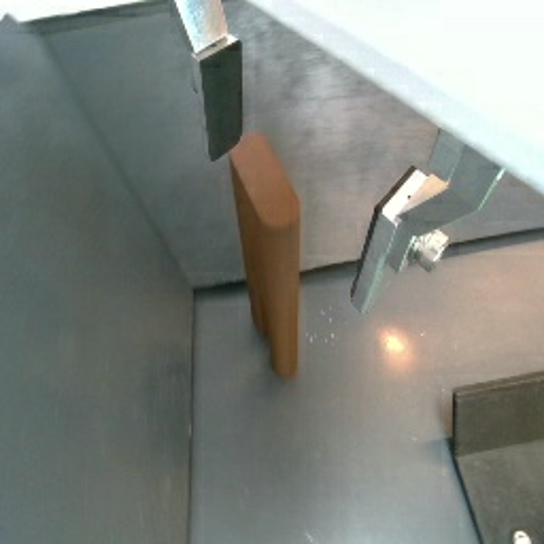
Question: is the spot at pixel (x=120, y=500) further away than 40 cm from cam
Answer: nope

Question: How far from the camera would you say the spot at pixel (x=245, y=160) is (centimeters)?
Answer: Maybe 20 cm.

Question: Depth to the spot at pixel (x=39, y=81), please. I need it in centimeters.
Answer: 29 cm or so.

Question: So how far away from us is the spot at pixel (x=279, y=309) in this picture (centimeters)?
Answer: Estimated at 22 cm.

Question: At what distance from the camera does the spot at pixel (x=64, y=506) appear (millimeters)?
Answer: 191 mm or so.

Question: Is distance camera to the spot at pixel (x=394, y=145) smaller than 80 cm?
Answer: yep

